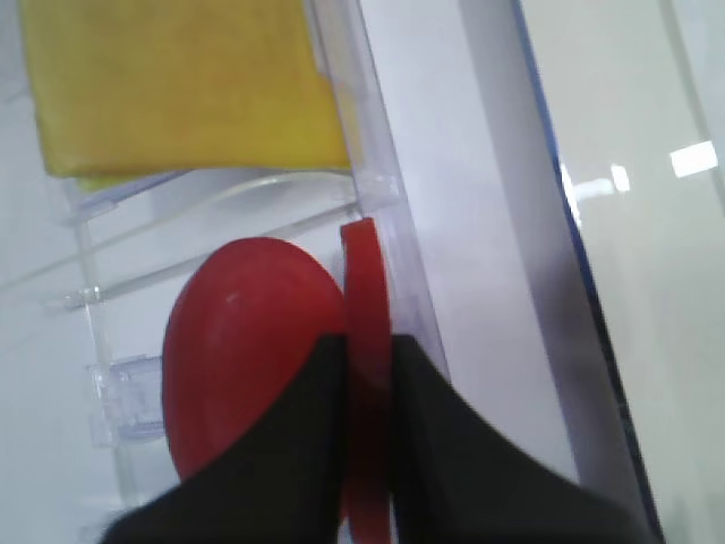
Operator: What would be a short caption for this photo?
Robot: Close-up of clear plastic compartments and coloured items
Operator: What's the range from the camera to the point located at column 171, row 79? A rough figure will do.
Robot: 15 cm
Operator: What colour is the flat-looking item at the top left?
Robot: Yellow
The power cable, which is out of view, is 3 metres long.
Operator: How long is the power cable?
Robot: The power cable is 3 metres long.
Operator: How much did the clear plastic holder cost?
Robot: Can't tell from the photo
